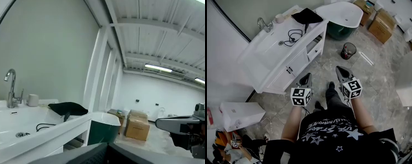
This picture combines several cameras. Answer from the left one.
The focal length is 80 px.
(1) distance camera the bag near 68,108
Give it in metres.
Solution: 0.63
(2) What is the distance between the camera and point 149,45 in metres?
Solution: 2.67
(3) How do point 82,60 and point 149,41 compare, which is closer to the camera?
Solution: point 82,60
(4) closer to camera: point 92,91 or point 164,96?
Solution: point 92,91
